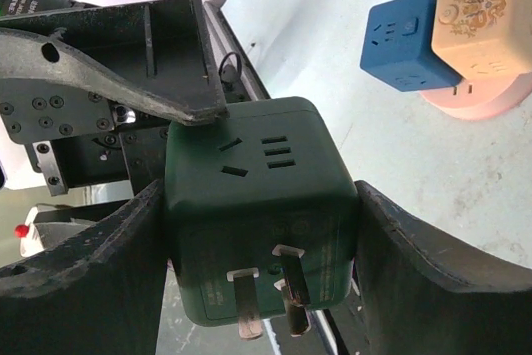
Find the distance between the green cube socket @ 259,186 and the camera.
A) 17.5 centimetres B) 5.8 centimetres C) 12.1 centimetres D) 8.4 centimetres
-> C
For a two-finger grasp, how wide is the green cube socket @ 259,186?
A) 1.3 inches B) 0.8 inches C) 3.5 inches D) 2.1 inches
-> D
